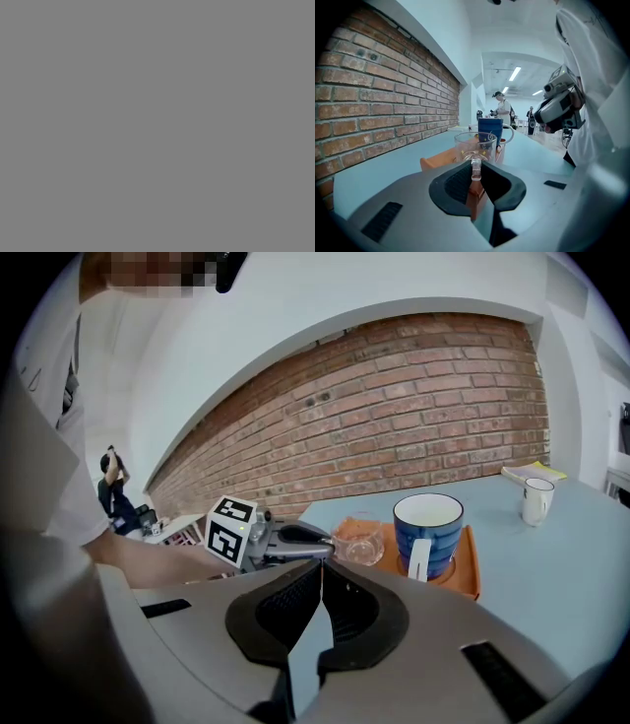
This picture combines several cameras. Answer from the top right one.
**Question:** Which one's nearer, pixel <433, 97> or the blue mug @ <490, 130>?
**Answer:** Closer: the blue mug @ <490, 130>

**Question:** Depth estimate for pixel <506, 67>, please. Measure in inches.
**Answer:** Somewhere near 96.8 inches.

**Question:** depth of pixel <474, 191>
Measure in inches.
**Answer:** Pixel <474, 191> sits about 3.3 inches away.

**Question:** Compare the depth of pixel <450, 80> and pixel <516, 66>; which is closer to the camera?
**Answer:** It looks like pixel <450, 80> is nearer.

